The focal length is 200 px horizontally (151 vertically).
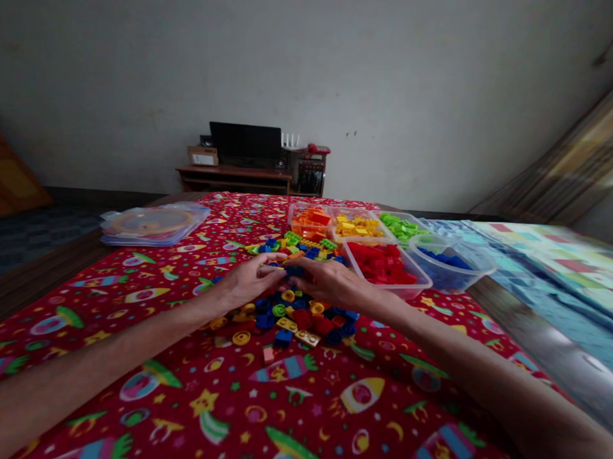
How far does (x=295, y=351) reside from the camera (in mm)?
248

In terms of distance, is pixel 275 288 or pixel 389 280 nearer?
pixel 275 288

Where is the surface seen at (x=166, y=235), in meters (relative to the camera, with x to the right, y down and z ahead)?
(-0.307, 0.017, 0.451)

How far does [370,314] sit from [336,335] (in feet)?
0.278

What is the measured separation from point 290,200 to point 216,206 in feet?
0.907

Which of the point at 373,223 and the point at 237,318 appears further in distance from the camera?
the point at 373,223

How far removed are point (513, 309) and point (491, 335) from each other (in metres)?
0.115

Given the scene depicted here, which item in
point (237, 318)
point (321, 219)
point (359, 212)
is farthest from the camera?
point (359, 212)

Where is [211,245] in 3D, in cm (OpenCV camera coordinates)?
(-21.3, 4.9, 45.7)

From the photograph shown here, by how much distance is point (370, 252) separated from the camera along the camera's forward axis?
38.3cm

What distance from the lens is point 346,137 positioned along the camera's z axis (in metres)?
1.704

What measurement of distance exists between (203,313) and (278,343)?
111 millimetres

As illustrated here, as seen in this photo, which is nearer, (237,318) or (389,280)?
(237,318)

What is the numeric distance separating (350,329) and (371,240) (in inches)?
10.52

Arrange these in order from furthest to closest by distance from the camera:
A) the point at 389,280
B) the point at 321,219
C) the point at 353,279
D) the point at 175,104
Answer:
the point at 175,104, the point at 321,219, the point at 389,280, the point at 353,279

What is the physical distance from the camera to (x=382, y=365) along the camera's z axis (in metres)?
0.238

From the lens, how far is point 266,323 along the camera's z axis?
0.264 meters

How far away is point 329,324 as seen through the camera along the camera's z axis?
276mm

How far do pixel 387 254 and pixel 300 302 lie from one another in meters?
0.205

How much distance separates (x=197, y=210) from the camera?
56.0cm

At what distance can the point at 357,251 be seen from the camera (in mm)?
386

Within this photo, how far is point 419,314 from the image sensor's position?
0.713 feet

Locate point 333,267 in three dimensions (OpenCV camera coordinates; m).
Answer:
(0.034, 0.062, 0.247)
